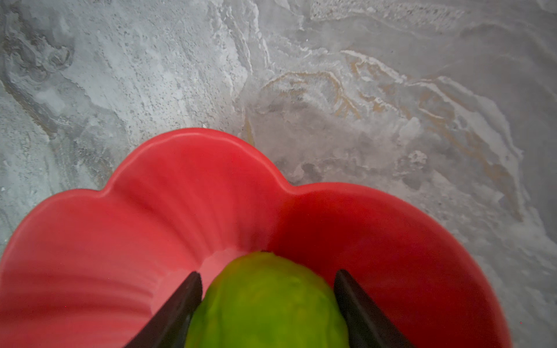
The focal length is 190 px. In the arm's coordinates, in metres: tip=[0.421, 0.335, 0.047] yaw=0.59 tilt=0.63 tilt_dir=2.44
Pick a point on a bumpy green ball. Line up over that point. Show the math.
Bumpy green ball: at (269, 303)
Spot straight below the gripper: (262, 281)
Gap right in the picture ≈ 0.008 m
Gap up in the picture ≈ 0.003 m
Picture right, in the arm's axes = (cos(yaw), sin(yaw)) = (cos(0.59), sin(0.59)) = (0.831, 0.556)
Picture up, in the arm's axes = (-sin(yaw), cos(yaw)) = (-0.556, 0.831)
Move = gap right × picture right + gap up × picture up = 0.008 × (0.831, 0.556) + 0.003 × (-0.556, 0.831) = (0.005, 0.007) m
Goal = tip + move = (0.421, 0.335) + (0.005, 0.007) = (0.426, 0.342) m
Length of the move = √(0.005² + 0.007²) = 0.009 m
Lined up before the move (within 0.02 m)? 0.009 < 0.02, so yes
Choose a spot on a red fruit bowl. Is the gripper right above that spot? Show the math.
Red fruit bowl: at (196, 202)
Spot straight below the gripper: (262, 281)
Gap right in the picture ≈ -0.035 m
Gap up in the picture ≈ 0.036 m
Picture right, in the arm's axes = (cos(yaw), sin(yaw)) = (cos(0.59), sin(0.59)) = (0.831, 0.556)
Picture up, in the arm's axes = (-sin(yaw), cos(yaw)) = (-0.556, 0.831)
Move = gap right × picture right + gap up × picture up = -0.035 × (0.831, 0.556) + 0.036 × (-0.556, 0.831) = (-0.049, 0.010) m
Goal = tip + move = (0.421, 0.335) + (-0.049, 0.010) = (0.372, 0.345) m
Length of the move = √((-0.049)² + 0.010²) = 0.050 m
Lined up (within 0.02 m)? 0.050 ≥ 0.02, so no
